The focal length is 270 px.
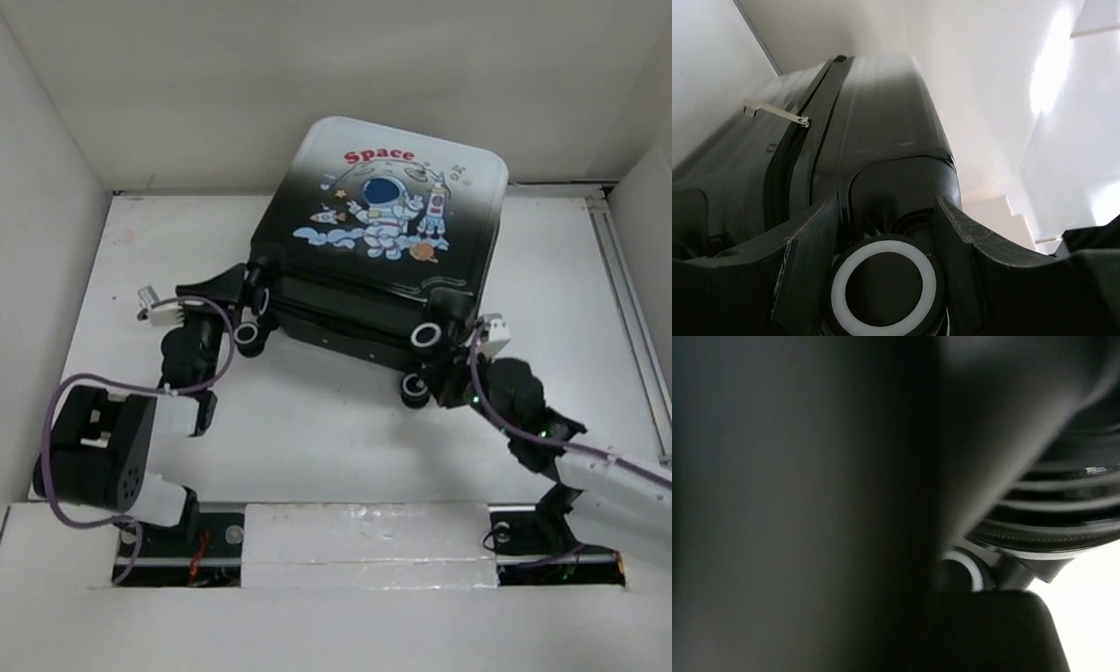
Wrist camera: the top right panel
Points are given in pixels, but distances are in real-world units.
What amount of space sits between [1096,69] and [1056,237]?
1264 millimetres

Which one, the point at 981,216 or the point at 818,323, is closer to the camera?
the point at 818,323

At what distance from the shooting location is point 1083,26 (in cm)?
51.3

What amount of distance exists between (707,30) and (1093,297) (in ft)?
1.349

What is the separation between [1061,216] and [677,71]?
1.486m

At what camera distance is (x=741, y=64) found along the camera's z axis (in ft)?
1.216

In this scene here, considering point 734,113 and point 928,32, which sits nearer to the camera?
point 734,113

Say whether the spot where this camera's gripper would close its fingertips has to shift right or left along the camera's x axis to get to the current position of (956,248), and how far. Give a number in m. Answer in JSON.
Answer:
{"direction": "right", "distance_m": 0.026}

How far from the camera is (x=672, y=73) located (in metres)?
0.252

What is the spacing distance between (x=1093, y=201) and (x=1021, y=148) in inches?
26.51

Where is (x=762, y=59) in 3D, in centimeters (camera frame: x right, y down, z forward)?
(-21.6, -18.0, 43.2)

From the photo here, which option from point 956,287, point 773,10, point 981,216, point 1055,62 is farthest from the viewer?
point 981,216

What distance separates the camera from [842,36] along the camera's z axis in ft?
1.569

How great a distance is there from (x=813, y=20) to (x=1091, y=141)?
82.7 centimetres

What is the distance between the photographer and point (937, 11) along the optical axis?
0.455 m

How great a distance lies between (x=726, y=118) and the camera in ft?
1.046

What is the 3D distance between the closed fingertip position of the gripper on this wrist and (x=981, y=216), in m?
0.890

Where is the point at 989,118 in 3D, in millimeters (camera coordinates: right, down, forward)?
(232, -134, 687)

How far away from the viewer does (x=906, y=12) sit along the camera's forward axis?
45.2cm

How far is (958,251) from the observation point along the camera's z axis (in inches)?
3.70

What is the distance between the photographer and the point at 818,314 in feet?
0.355

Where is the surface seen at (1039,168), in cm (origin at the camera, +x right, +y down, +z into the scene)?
(47.5, -1.2, 91.6)

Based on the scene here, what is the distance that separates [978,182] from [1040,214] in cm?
52.4

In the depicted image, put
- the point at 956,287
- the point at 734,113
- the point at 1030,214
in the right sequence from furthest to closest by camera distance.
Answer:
the point at 1030,214 → the point at 734,113 → the point at 956,287

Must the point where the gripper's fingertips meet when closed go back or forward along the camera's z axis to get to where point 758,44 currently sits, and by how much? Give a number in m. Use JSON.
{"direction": "forward", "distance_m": 0.277}

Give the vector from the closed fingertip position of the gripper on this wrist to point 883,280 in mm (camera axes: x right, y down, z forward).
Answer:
(0, 30, -33)

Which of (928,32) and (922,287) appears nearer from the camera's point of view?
(922,287)
